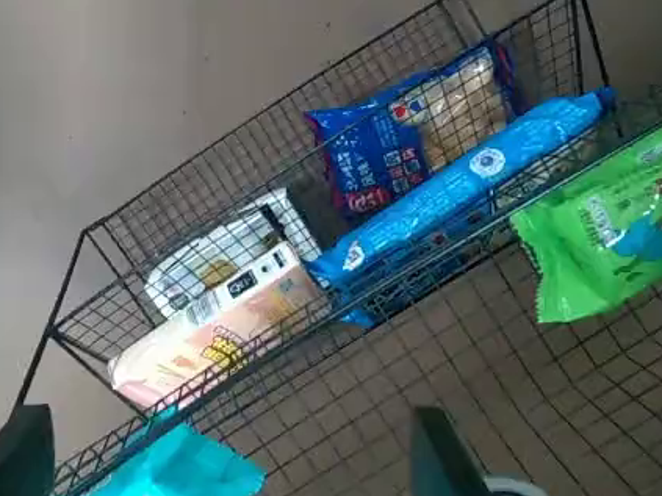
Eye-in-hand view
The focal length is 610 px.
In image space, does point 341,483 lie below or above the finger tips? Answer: Below.
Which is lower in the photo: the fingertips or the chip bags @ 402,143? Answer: The fingertips.
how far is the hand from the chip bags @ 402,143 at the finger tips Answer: About 421 mm.
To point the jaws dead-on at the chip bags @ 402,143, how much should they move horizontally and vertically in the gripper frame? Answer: Right by 126 mm / up by 60 mm.
